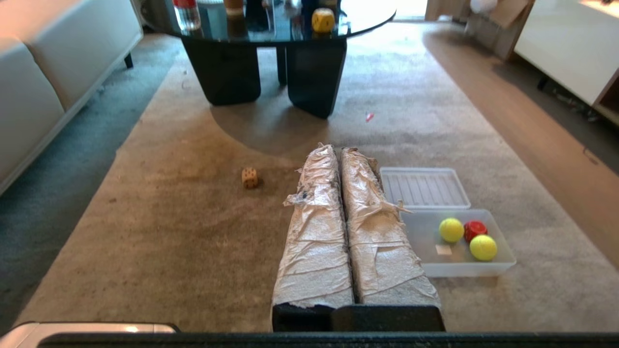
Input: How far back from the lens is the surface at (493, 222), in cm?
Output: 90.2 cm.
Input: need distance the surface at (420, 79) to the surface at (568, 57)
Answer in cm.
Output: 65.3 cm.
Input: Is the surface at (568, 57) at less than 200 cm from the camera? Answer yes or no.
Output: Yes.
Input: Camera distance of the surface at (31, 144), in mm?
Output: 937 mm.
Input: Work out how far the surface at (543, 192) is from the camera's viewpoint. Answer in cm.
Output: 108.2 cm.
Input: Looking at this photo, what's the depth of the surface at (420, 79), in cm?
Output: 166.6 cm.
